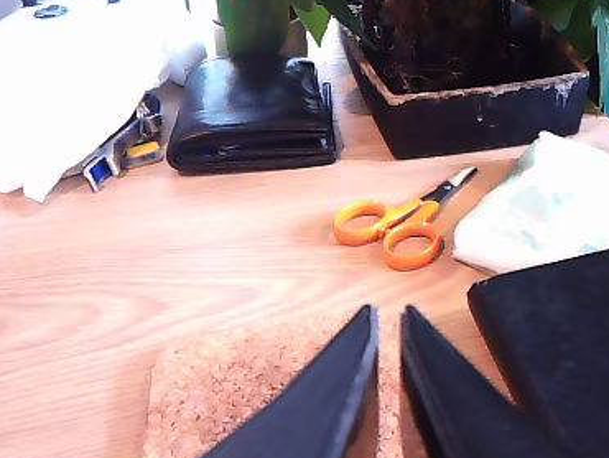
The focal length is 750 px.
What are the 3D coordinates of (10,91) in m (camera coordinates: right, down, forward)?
(-0.171, -0.081, 0.454)

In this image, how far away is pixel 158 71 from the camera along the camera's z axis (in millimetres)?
453

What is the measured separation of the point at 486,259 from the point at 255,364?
0.111 meters

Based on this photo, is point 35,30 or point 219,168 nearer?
point 219,168

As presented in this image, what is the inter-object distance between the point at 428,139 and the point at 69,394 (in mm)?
223

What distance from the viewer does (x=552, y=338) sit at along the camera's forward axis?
0.268m

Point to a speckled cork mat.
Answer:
[244, 404]

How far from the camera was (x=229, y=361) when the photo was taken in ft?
1.010

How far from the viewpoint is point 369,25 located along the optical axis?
451 millimetres

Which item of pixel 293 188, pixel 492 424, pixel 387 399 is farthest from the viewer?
pixel 293 188

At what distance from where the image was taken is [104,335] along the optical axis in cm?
33.0

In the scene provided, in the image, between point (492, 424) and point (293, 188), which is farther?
point (293, 188)

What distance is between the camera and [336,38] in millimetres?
573

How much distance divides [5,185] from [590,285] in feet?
1.014

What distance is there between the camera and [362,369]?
0.106m

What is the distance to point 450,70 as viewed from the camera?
457 millimetres

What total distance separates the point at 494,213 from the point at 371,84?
133 millimetres

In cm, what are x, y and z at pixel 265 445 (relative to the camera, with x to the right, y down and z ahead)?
(-0.4, 2.4, 8.7)
